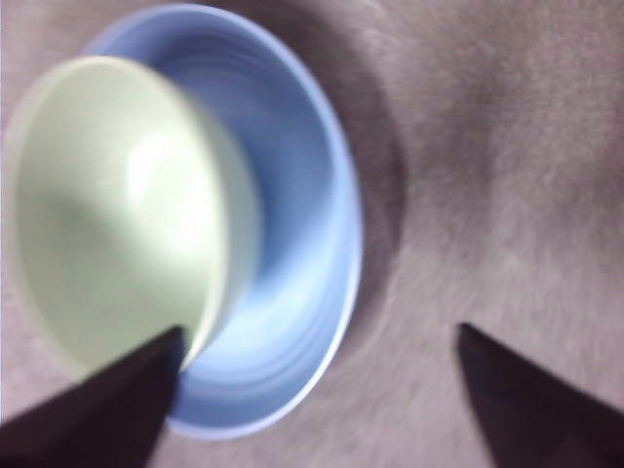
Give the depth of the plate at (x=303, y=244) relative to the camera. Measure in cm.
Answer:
The depth is 20.6 cm.
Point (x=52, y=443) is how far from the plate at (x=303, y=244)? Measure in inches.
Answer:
Around 5.6 in, point to point.
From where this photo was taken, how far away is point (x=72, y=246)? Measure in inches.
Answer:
Approximately 9.2 in.
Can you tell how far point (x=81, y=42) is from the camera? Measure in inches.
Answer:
About 10.6 in from the camera.
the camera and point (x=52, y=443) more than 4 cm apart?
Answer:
yes
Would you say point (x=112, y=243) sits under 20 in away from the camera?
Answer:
yes
